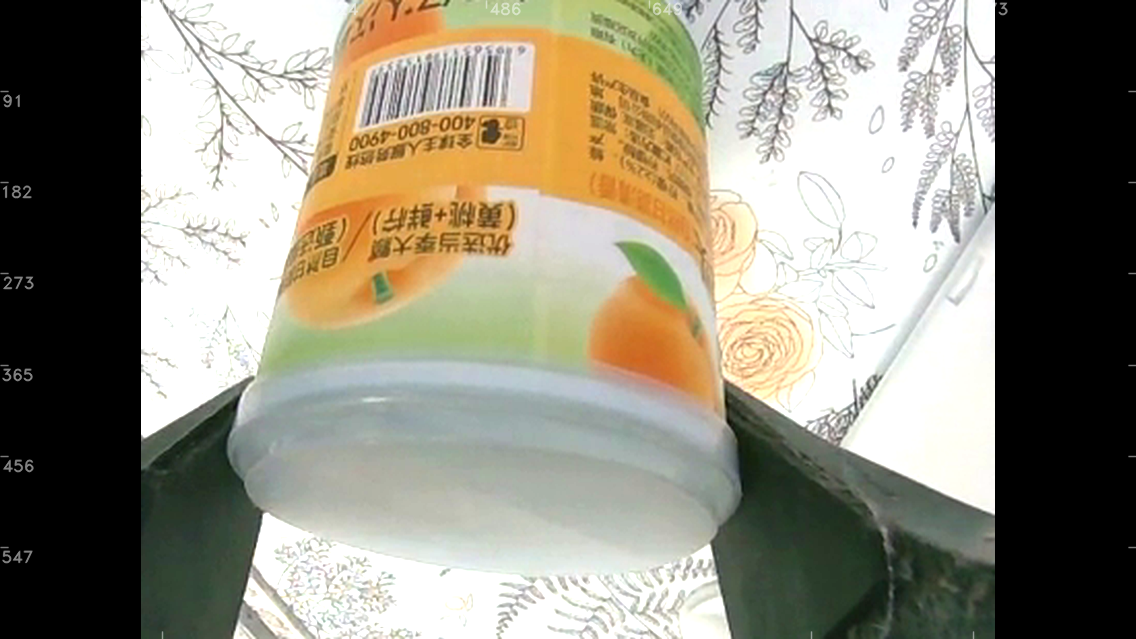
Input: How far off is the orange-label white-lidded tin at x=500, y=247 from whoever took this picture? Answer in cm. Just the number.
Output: 10.3
